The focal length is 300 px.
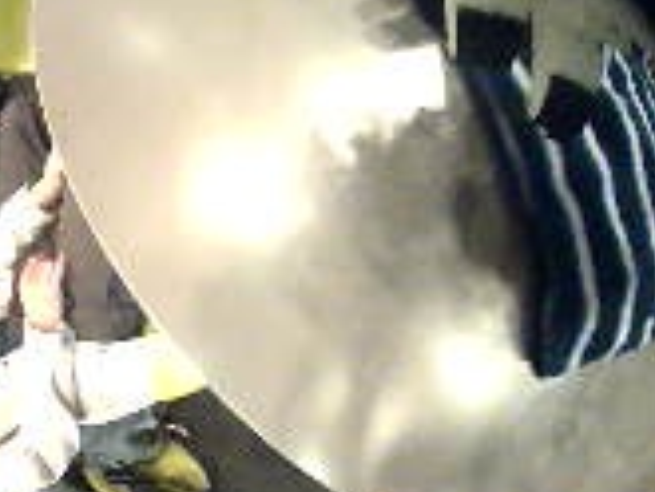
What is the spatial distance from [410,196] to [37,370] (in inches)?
22.04

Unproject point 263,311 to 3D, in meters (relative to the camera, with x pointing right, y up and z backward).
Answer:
(-0.031, -0.033, -0.146)

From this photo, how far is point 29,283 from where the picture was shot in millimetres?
302

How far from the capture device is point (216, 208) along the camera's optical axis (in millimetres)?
143

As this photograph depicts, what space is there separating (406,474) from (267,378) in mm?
101

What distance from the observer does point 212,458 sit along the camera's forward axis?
1.09m

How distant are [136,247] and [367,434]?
17.0cm

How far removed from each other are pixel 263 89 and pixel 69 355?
51.4cm

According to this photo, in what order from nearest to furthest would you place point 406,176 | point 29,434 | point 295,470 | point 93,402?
point 406,176, point 29,434, point 93,402, point 295,470

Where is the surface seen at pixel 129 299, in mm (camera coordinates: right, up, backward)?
(-332, -81, -424)

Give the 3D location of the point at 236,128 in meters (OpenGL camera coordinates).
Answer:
(-0.040, 0.057, -0.138)

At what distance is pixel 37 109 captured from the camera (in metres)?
0.36

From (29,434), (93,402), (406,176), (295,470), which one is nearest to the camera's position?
(406,176)

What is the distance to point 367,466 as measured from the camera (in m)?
0.15

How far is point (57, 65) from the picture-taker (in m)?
0.14

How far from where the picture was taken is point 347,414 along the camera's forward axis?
14.7cm

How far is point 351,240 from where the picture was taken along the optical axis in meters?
0.14

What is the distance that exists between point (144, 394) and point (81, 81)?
0.57 m

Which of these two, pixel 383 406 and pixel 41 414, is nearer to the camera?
pixel 383 406

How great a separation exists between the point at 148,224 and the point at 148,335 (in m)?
0.46

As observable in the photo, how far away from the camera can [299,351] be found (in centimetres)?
14.6

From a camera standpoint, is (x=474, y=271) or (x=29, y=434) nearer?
(x=474, y=271)

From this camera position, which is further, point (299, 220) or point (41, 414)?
point (41, 414)
